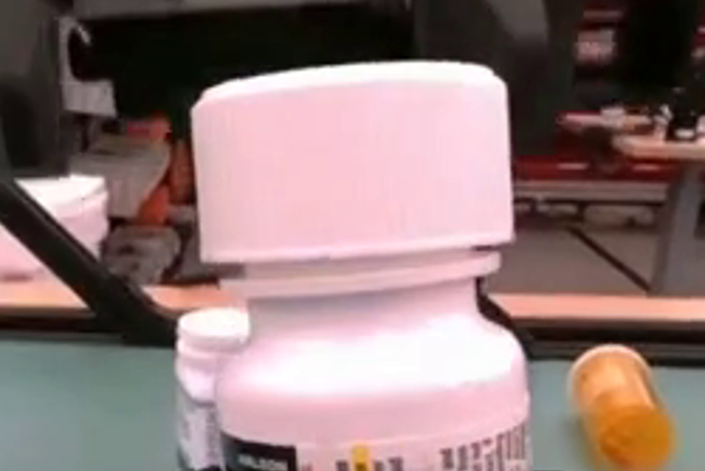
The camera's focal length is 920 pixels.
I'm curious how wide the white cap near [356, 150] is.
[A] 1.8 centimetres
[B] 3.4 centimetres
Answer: [A]
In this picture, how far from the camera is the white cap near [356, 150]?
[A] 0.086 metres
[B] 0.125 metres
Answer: [A]
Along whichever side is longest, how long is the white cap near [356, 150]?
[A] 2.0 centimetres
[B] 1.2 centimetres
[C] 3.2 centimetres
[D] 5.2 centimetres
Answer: [C]
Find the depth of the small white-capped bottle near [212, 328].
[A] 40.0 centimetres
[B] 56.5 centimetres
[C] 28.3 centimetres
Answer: [A]
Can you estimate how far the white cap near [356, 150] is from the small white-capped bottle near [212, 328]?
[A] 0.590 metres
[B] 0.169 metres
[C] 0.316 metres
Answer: [C]
